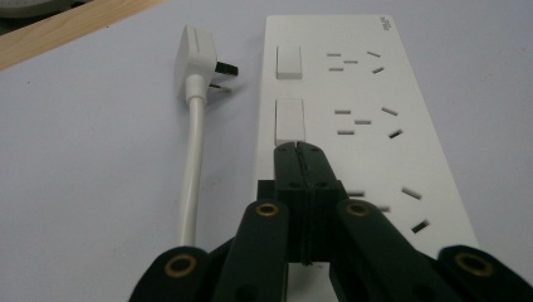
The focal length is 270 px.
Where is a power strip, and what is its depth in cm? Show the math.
Position in the image: (343, 103)
Endpoints: (258, 135), (436, 135)
Span in the image = 436 - 258 = 178 px
Actual span ≈ 8.4 cm
Distance = focal length × actual span / span in the image = 270 × 8.4 / 178 = 12.7 cm
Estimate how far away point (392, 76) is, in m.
0.149
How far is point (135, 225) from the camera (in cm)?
13.3
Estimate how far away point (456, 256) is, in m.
0.059
